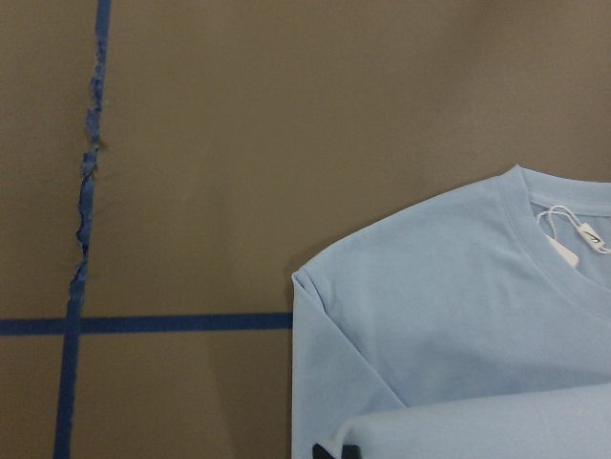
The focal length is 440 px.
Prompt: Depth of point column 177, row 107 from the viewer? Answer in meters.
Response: 0.312 meters

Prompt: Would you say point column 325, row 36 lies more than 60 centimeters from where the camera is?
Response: no

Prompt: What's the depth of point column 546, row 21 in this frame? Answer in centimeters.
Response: 33.7 centimeters

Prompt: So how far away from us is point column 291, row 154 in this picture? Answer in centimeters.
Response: 30.6 centimeters

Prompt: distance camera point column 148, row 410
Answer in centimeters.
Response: 26.7 centimeters

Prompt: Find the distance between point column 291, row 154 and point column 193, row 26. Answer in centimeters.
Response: 12.4 centimeters

